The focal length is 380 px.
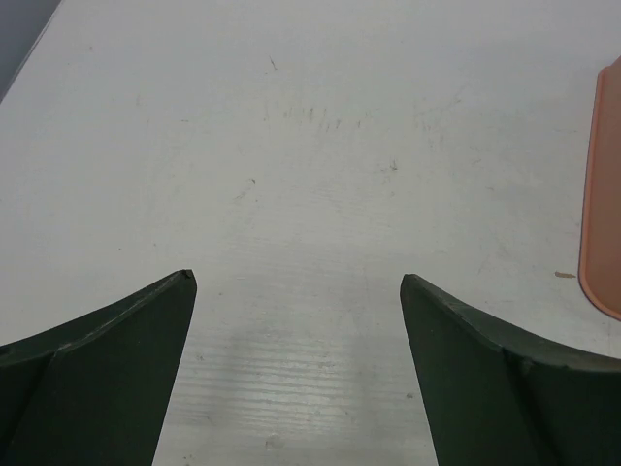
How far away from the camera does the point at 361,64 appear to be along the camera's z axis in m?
0.308

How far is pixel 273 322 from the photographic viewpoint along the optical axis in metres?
0.208

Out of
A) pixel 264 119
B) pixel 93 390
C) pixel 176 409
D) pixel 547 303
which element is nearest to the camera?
pixel 93 390

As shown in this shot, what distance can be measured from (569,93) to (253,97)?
9.86 inches

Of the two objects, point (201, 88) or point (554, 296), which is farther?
point (201, 88)

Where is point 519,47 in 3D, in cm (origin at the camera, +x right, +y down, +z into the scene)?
(18.3, -16.5, 32.7)

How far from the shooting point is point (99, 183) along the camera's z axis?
9.66 inches

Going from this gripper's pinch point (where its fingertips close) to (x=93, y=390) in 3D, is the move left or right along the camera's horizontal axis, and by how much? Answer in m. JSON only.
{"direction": "left", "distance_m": 0.042}

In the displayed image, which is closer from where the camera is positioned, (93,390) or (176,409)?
(93,390)

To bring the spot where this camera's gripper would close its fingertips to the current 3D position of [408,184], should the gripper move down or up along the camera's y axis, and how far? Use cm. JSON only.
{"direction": "up", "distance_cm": 5.2}

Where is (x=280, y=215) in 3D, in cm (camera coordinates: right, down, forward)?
(-1.7, -1.4, 24.0)

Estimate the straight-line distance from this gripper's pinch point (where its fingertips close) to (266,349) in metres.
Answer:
0.069

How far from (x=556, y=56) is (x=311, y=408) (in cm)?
34.6

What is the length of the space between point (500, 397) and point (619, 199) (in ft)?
0.708

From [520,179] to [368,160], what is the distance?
10.6 centimetres

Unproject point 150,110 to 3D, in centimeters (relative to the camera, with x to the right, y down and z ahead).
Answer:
(-11.5, -9.3, 27.7)

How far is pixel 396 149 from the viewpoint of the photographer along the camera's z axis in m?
0.268

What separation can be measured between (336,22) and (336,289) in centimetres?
24.7

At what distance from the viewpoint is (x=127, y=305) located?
106 mm

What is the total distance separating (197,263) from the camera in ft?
0.729

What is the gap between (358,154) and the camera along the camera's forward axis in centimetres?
26.5

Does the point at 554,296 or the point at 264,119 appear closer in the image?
the point at 554,296

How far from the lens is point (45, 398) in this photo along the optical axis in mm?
68

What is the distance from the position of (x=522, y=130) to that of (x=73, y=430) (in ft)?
1.032

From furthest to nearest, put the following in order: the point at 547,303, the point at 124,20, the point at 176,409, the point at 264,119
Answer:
1. the point at 124,20
2. the point at 264,119
3. the point at 547,303
4. the point at 176,409

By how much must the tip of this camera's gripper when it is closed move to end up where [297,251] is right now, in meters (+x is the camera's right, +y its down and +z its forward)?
(-0.002, -0.008, 0.079)

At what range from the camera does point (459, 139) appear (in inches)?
10.83
